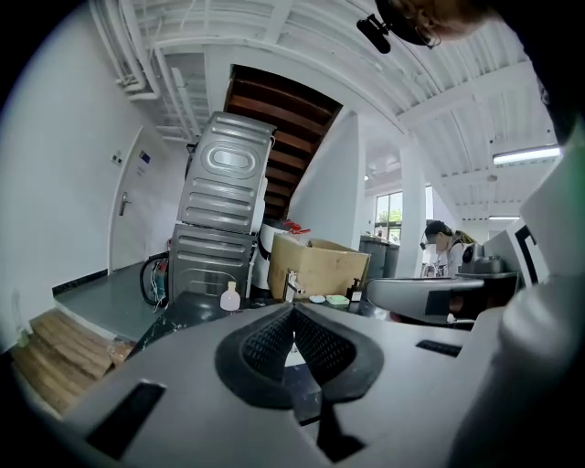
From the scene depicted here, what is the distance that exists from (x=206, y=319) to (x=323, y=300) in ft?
1.832

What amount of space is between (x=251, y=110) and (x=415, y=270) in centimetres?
255.7

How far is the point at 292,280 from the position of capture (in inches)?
25.11

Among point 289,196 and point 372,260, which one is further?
point 289,196

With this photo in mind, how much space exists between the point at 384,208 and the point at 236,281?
4.389 meters

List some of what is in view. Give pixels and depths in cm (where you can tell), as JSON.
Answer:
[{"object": "person", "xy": [445, 249]}, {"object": "bottle", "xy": [230, 297], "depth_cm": 47.6}]

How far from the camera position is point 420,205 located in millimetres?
1227

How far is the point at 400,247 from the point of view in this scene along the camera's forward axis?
1391mm

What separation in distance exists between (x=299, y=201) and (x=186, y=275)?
6.424 ft

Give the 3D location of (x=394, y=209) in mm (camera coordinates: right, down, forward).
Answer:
(2966, -710, 3457)

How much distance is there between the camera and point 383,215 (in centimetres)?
373.5

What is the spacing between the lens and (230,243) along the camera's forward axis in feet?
2.672

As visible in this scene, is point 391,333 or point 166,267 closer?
point 391,333

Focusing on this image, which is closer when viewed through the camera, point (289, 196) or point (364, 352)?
point (364, 352)

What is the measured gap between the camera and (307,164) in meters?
1.876

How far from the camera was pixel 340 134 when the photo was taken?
1454 mm

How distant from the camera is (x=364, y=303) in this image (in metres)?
0.736

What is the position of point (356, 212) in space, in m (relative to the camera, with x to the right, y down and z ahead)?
(0.550, -0.187, 1.124)
